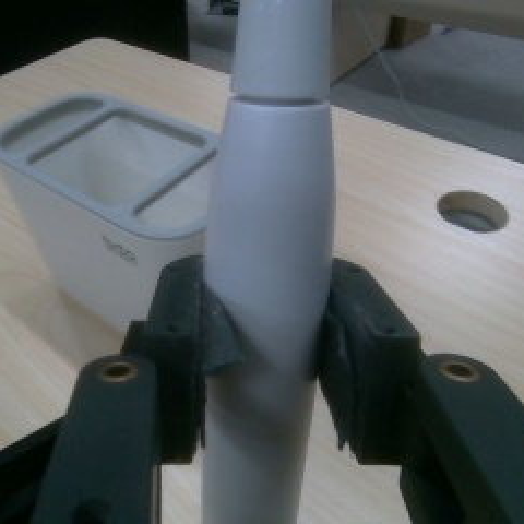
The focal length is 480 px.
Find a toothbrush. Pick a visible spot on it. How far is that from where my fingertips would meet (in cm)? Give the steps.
Where the fingertips would meet: at (252, 289), depth ≈ 11.2 cm
Toothbrush: at (269, 263), depth ≈ 8.2 cm
Forward = object depth - fingertip depth = 8.2 - 11.2 = -3.0 cm
Right of the fingertips ≈ 0.1 cm
Down from the fingertips ≈ -0.6 cm
Distance = √(forward² + right² + down²) = √((-3.0)² + 0.1² + (-0.6)²) = 3.1 cm
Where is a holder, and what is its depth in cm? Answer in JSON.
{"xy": [101, 215], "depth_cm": 20.3}
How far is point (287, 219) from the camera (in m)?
0.080
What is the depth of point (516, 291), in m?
0.304
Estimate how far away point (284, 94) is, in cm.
7.6
